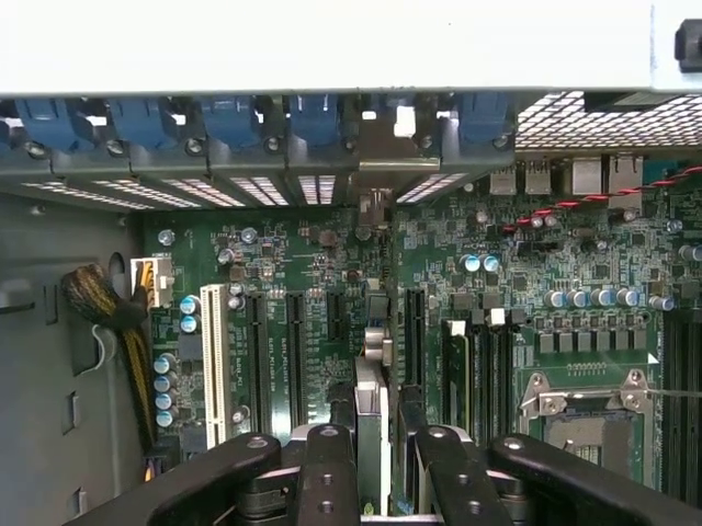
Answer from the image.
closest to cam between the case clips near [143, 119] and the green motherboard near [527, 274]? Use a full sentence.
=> Of the case clips near [143, 119] and the green motherboard near [527, 274], the shallower in depth is the case clips.
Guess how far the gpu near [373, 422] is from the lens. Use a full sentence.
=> Measured from the camera, the gpu near [373, 422] is 12.9 centimetres away.
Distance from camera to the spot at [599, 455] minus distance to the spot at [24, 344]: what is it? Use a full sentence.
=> Measured from the camera, the spot at [599, 455] sits behind the spot at [24, 344] by 9.5 centimetres.
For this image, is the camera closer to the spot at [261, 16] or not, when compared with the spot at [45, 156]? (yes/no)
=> yes
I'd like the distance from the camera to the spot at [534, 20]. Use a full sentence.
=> The camera sees the spot at [534, 20] at a depth of 7.5 centimetres.
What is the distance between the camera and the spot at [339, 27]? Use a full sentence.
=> Along the camera's viewing axis, the spot at [339, 27] is 7.3 centimetres out.
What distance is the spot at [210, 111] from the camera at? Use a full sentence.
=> The distance from the camera to the spot at [210, 111] is 9.9 centimetres.
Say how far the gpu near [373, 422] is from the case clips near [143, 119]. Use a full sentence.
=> The distance of the gpu near [373, 422] from the case clips near [143, 119] is about 10.2 centimetres.
